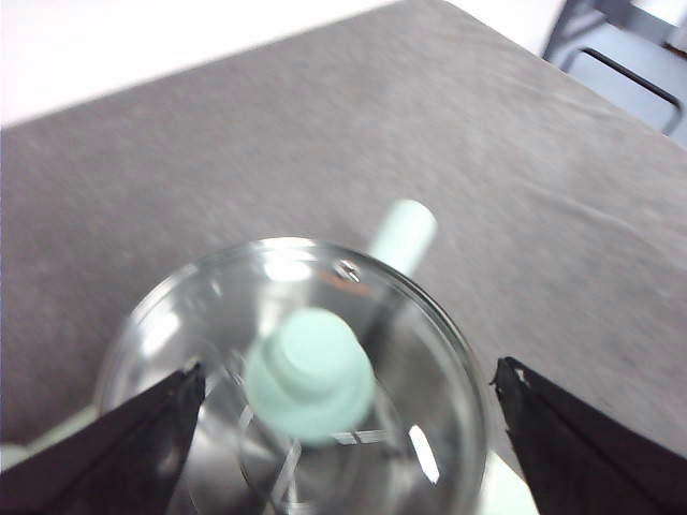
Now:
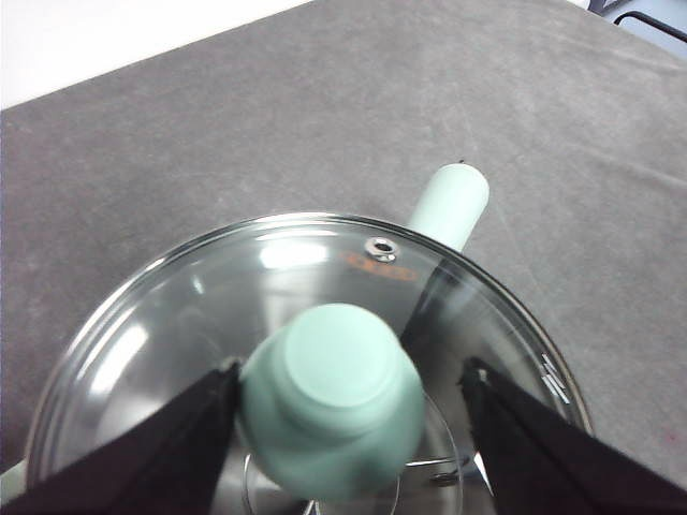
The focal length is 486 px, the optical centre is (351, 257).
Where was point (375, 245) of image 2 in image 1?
[343, 267]
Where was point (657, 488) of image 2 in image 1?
on the gripper
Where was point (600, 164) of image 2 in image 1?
[536, 196]
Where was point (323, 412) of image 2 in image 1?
[309, 380]
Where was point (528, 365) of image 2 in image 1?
[450, 358]
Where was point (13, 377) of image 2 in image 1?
[31, 365]
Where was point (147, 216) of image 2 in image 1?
[145, 228]
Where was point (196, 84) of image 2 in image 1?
[188, 109]
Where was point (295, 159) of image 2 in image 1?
[276, 181]
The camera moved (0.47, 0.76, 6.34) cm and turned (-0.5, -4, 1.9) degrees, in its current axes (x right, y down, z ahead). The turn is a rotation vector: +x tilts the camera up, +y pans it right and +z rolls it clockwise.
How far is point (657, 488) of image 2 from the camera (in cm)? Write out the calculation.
Same point in image 1: it moves with the camera, so can't triangulate
Estimated depth ≈ 6.9 cm
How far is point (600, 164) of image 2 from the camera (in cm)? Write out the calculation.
Same point in image 1: (536, 196)
Lens distortion: small
Corrected for the turn = (536, 196) rotated by (0.5, 4, -1.9) degrees = (574, 183)
Disparity in x = 574 − 600 = -26 px
Pixels from centre = 574 − 351 = 223 px
Depth = (focal length × move right − pixels from centre × move ahead) / disparity = (486 × 0.47 − 223 × 6.34) / (-26) = (228.42 − 1413.82) / (-26) = -1185.4 / (-26) = 45.6 cm
